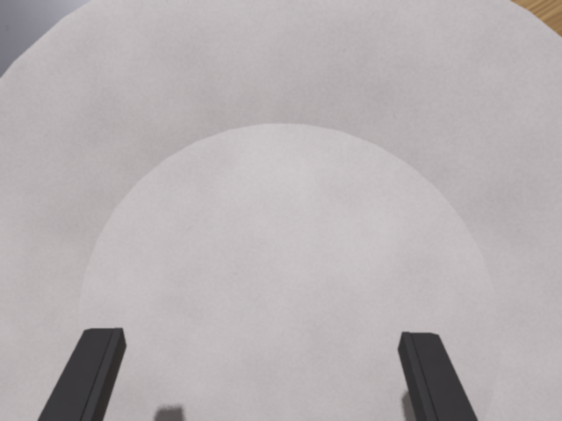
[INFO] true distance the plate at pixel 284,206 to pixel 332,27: 0.054m.
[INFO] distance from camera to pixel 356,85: 0.142m.
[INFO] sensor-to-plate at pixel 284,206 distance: 0.149m.
